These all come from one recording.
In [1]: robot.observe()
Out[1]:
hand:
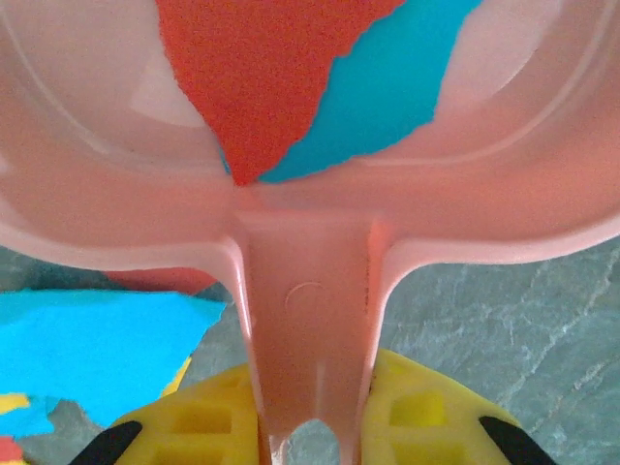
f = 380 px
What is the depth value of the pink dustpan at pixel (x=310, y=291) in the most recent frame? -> It's roughly 6.8 cm from the lens.
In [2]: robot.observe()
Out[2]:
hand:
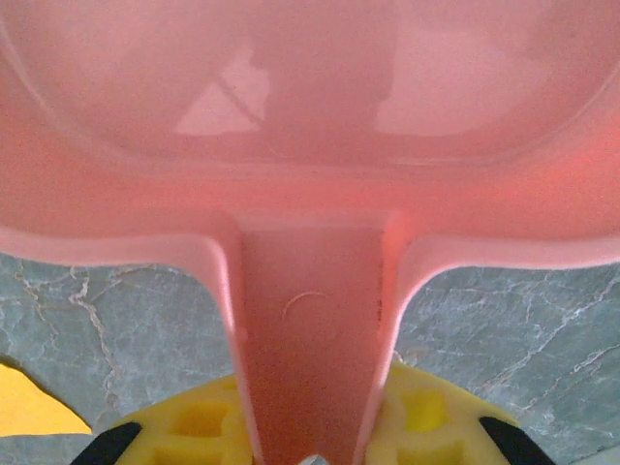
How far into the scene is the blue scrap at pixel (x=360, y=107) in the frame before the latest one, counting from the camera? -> The depth is 8.2 cm.
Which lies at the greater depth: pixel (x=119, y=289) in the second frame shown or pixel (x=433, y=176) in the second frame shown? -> The farther one is pixel (x=119, y=289) in the second frame shown.
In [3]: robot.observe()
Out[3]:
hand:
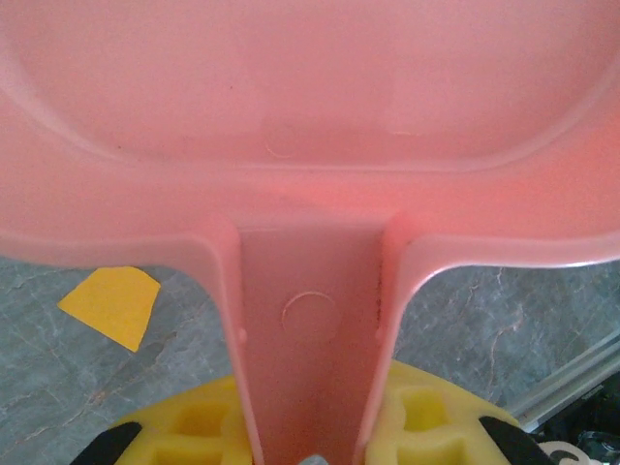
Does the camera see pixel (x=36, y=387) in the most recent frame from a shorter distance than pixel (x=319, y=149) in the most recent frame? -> no
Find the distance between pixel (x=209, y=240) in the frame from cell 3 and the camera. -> About 5.0 cm.
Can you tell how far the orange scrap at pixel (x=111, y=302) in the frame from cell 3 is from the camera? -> About 29.5 cm.
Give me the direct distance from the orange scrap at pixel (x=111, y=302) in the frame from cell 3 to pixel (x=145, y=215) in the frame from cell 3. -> Looks like 27.1 cm.
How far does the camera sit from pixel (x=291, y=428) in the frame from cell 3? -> That's 7.2 cm.
